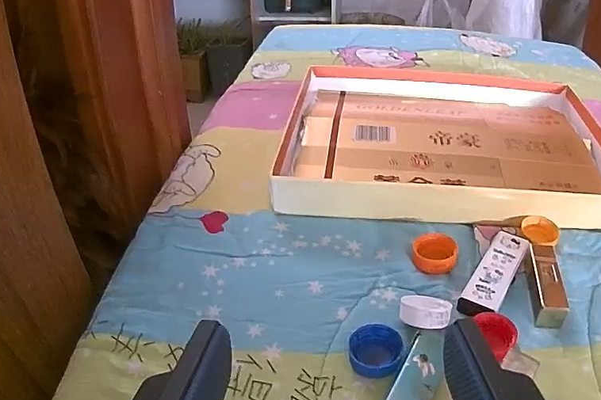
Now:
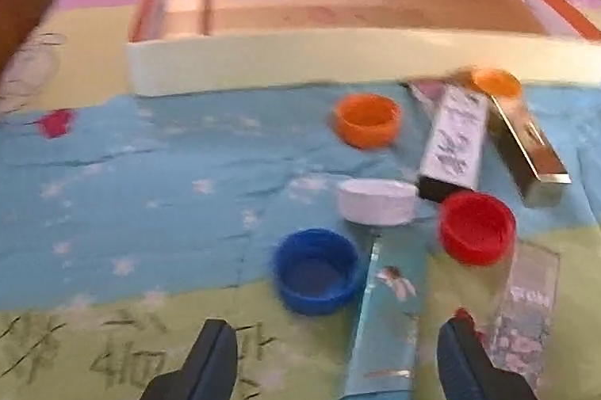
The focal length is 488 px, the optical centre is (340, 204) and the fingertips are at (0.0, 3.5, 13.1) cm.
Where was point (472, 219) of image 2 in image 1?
[490, 331]
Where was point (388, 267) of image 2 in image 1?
[421, 354]
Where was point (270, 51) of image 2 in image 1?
[374, 194]
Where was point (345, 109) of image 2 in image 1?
[420, 244]
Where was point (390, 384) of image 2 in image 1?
out of view
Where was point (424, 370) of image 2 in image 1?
out of view
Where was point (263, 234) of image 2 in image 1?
[349, 323]
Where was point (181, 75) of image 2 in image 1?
[308, 203]
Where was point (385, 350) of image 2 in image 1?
out of view
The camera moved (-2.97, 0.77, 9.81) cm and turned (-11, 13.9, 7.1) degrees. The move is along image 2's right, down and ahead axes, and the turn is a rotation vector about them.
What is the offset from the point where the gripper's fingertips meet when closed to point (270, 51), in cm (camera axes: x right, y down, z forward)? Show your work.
Same point in image 1: (374, 194)
Lens distortion: too large to triangulate
Depth ≈ 23.6 cm
Right of the camera ≈ -3.5 cm
Down from the camera ≈ -7.8 cm
From the fingertips = (right, down, depth) − fingertips = (-3.5, -7.8, 23.6) − (0.0, 3.5, 13.1) = (-3.5, -11.3, 10.5) cm
Would the fingertips close on that exact spot? no
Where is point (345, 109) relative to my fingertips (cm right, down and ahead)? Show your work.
Same point in image 1: (420, 244)
Lens distortion: small
With the camera's turn undone = (420, 244) rotated by (11, -13.9, -7.1) degrees = (299, 147)
Parallax in x = 299 − 345 = -46 px
Pixels from centre = 299 − 340 = -41 px
Depth = (focal length × move right − pixels from centre × move ahead) ÷ parallax = (488 × (-2.97) − (-41) × 9.81) ÷ (-46) = (-1449.36 − (-402.21)) ÷ (-46) = -1047.15 ÷ (-46) = 22.8 cm
Right of the camera = (x − centre x) × depth ÷ focal length = (345 − 340) × 22.8 ÷ 488 = 0.2 cm
Down from the camera = (y − centre y) × depth ÷ focal length = (109 − 204) × 22.8 ÷ 488 = -4.4 cm
From the fingertips = (right, down, depth) − fingertips = (0.2, -4.4, 22.8) − (0.0, 3.5, 13.1) = (0.2, -7.9, 9.7) cm
Would the fingertips close on that exact spot? no
